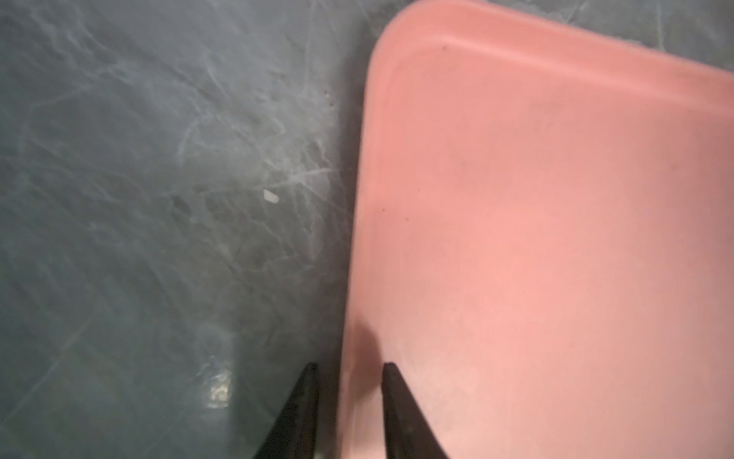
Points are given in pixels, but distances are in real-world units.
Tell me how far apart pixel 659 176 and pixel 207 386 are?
212 mm

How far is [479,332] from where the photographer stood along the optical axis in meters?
0.10

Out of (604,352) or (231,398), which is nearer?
(231,398)

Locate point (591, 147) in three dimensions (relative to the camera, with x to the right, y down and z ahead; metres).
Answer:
(0.105, -0.035, 0.114)

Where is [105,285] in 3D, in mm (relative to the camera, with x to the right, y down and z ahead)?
(-83, 17, 85)

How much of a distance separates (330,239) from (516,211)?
79mm

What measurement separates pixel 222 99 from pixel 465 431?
151mm

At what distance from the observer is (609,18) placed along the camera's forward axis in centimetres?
12.0

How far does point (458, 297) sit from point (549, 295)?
0.139 feet

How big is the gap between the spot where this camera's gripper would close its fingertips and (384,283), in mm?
34

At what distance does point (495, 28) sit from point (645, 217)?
10.7 cm

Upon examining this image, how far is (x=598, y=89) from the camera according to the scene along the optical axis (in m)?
0.12

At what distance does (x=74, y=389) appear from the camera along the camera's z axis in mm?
83

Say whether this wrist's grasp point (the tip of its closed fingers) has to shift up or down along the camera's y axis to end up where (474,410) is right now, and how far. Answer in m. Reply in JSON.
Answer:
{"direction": "down", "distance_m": 0.018}

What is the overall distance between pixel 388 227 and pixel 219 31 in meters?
0.09

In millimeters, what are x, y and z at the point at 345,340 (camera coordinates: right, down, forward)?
(-4, 37, 92)

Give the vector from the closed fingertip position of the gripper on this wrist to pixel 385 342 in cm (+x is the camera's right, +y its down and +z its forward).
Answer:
(1.1, -1.1, 0.2)

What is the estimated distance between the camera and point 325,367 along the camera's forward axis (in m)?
0.10

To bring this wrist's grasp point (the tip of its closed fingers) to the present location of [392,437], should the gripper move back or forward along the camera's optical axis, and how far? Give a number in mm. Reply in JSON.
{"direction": "back", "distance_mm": 25}

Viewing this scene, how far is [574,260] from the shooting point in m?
0.11

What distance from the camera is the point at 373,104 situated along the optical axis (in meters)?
0.09

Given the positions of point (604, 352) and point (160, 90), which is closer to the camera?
point (160, 90)

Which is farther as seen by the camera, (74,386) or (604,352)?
(604,352)

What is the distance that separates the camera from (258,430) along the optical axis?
93 mm

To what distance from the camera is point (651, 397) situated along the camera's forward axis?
11.9 centimetres
